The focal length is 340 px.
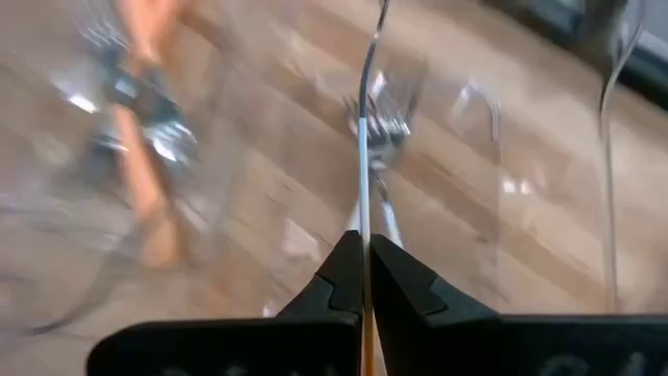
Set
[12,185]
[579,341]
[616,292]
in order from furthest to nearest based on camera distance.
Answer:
1. [12,185]
2. [616,292]
3. [579,341]

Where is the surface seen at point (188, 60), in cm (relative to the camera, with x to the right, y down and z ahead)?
(-11.1, -9.3, 24.5)

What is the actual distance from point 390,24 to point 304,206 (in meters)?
0.14

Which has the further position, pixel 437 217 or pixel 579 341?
pixel 437 217

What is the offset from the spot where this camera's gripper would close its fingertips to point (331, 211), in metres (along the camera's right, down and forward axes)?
(-0.017, -0.003, 0.116)

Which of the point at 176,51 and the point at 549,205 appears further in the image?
the point at 176,51

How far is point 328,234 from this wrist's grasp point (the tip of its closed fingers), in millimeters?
116

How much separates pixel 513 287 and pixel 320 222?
0.13 m

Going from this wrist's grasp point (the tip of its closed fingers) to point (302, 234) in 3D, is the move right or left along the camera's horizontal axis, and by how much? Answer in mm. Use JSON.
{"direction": "left", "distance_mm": 36}

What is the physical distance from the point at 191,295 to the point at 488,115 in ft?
0.76

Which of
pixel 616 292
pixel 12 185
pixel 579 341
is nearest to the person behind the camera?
pixel 579 341

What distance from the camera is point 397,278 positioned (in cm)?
7.3

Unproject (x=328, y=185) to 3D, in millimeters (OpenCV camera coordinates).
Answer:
(-8, -1, 228)

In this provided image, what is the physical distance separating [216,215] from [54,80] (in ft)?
0.53

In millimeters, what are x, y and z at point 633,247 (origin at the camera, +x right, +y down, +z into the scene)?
(186, 38, 213)

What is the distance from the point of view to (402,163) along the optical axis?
22.8 centimetres

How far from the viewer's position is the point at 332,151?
0.760 feet

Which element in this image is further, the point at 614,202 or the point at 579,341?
the point at 614,202

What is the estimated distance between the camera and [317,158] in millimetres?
232

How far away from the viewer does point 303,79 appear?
0.24m

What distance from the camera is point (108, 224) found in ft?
0.75

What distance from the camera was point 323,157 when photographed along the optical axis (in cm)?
23.1

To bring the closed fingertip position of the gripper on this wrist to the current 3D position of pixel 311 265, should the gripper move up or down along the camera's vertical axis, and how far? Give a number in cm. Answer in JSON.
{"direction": "down", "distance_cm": 3.2}

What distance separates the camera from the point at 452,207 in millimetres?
223

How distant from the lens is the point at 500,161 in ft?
0.74

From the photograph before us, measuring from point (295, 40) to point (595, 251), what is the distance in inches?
9.75

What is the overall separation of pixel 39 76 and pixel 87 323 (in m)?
0.18
